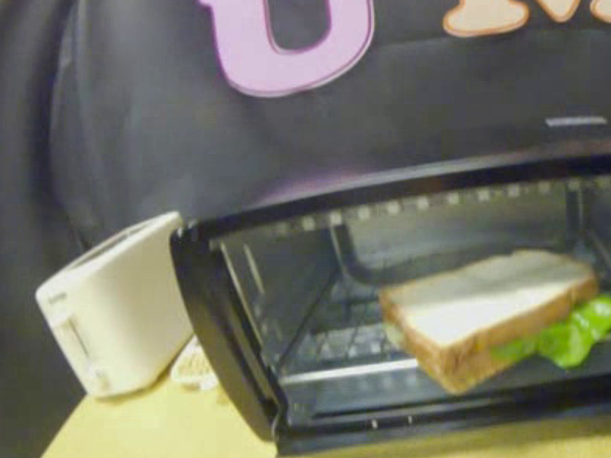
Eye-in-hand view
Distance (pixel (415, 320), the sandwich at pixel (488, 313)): 40 millimeters.
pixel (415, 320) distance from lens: 265 millimeters.
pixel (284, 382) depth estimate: 331 millimeters.
